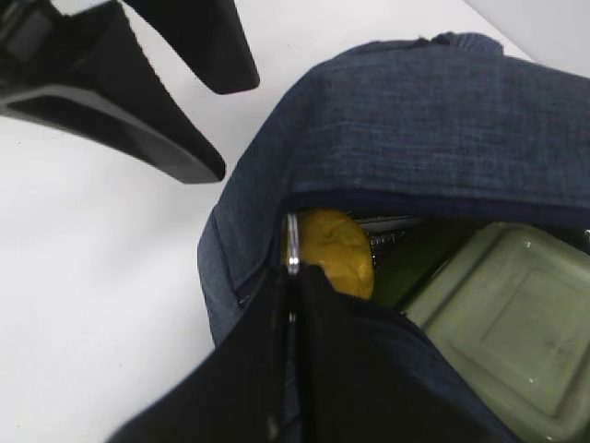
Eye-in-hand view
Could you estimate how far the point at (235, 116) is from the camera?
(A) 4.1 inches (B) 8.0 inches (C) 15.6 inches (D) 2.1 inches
(C)
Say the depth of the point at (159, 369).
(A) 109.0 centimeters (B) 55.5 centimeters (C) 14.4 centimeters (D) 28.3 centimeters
(D)
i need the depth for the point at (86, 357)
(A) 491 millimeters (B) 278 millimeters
(B)
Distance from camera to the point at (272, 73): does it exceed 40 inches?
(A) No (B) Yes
(A)
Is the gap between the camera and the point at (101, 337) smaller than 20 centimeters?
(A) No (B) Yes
(A)
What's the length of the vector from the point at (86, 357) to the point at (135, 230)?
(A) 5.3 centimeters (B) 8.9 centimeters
(B)
